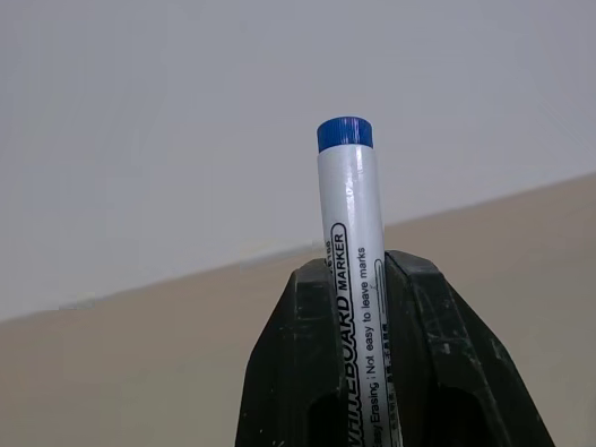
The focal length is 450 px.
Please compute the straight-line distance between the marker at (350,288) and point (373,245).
1.1 centimeters
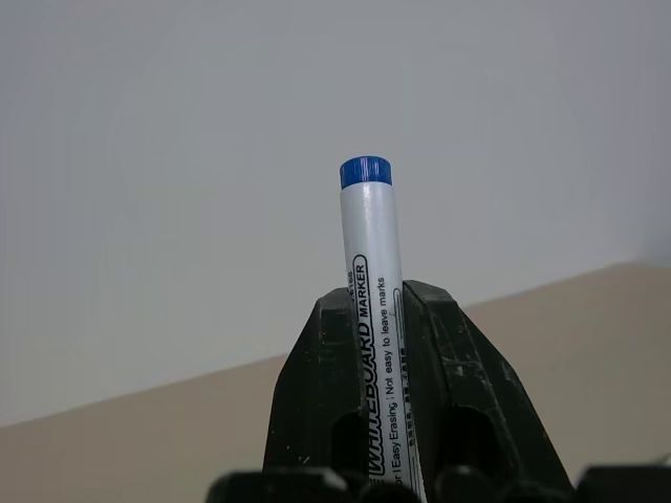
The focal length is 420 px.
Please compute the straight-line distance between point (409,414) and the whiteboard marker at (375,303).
2.4 centimeters
